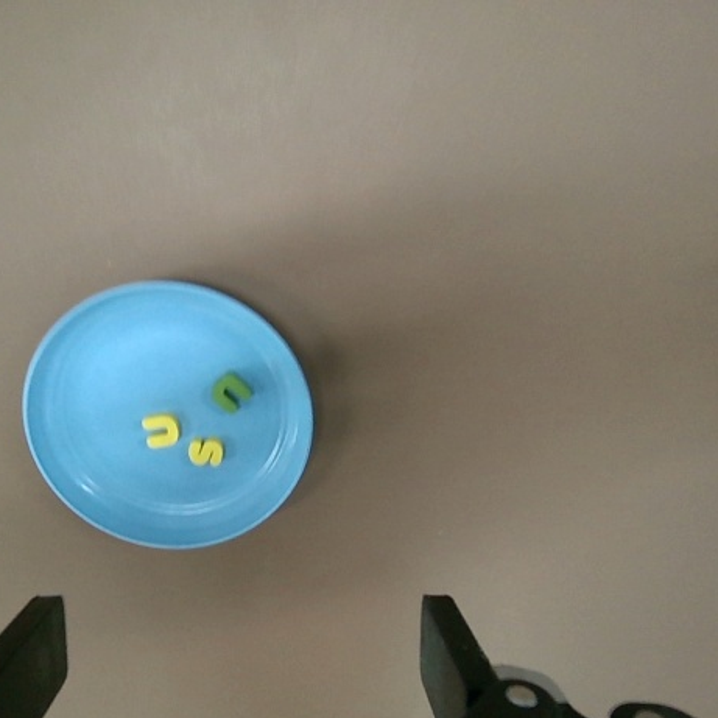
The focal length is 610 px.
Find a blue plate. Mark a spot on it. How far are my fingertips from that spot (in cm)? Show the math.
Where the fingertips would meet: pixel (245, 608), depth ~ 16.4 cm
Blue plate: pixel (145, 349), depth ~ 41.6 cm
Ahead = object depth - fingertip depth = 41.6 - 16.4 = 25.2 cm
Right of the fingertips ~ -8.5 cm
Down from the fingertips ~ -8.4 cm
Distance = sqrt(ahead**2 + right**2 + down**2) = sqrt(25.2**2 + (-8.5)**2 + (-8.4)**2) = 27.9 cm
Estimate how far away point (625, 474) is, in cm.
46.0
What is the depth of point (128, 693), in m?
0.53
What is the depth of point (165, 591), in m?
0.49
